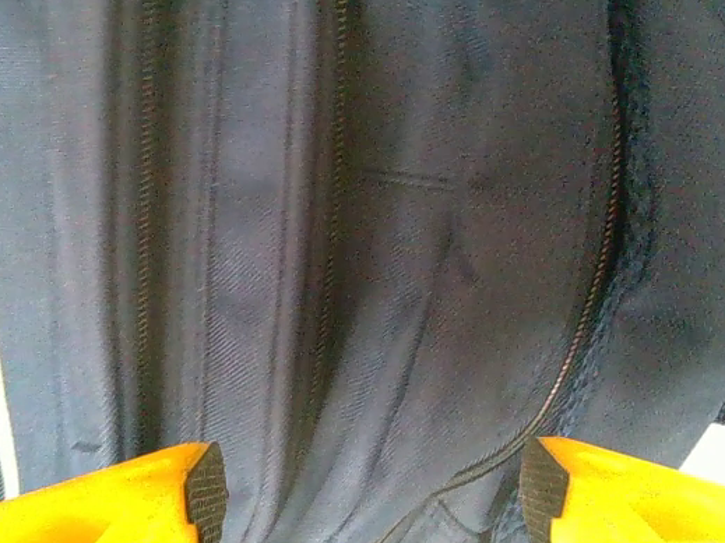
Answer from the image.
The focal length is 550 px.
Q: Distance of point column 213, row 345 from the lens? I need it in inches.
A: Approximately 5 in.
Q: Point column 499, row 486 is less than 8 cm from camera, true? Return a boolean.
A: False
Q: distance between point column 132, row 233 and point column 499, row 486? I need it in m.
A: The distance is about 0.10 m.
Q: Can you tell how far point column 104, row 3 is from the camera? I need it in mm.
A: It's roughly 110 mm from the lens.
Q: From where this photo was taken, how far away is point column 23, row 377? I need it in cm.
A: Looks like 14 cm.
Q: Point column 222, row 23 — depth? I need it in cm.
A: Close to 11 cm.
